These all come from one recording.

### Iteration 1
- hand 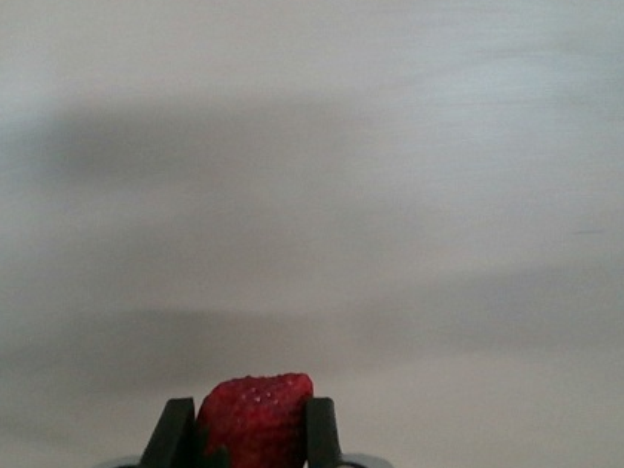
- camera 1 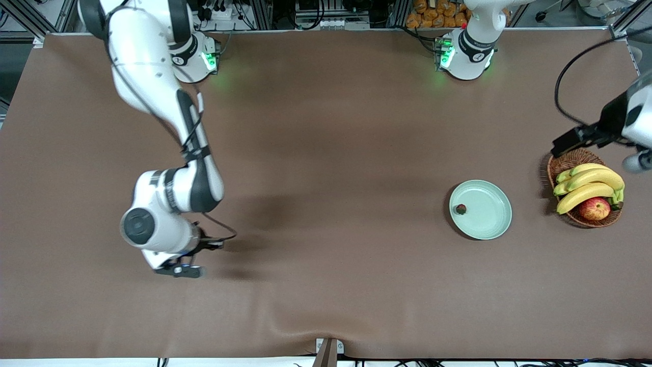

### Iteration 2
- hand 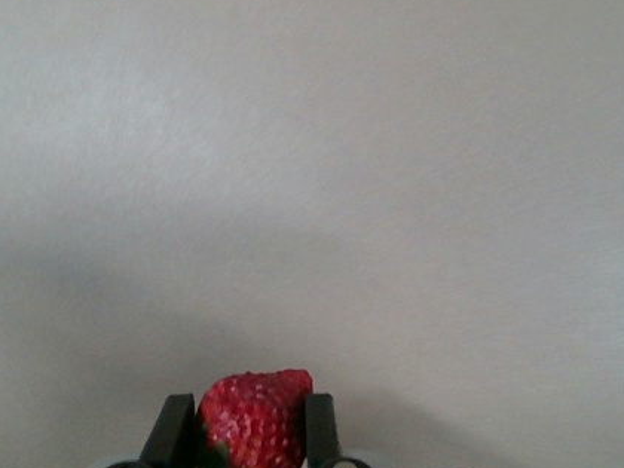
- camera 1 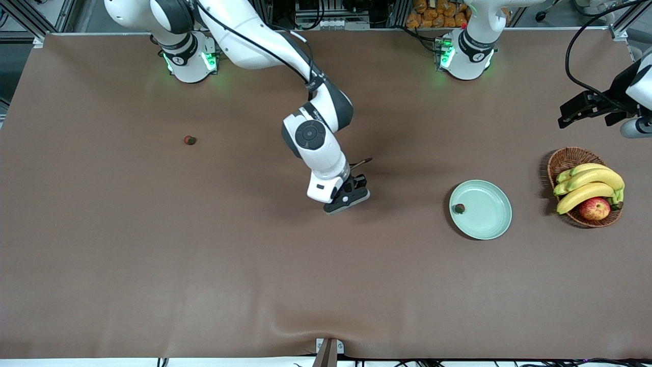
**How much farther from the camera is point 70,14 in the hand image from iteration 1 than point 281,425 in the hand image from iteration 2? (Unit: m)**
0.069m

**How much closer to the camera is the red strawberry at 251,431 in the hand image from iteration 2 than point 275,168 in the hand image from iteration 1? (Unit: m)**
0.085m

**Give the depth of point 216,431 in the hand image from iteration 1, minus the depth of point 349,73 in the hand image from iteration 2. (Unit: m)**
-0.081m

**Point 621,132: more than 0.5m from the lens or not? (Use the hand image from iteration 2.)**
no

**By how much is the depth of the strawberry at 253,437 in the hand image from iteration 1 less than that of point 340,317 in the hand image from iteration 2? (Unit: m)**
0.079m

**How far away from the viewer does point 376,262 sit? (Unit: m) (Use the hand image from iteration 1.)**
0.235m

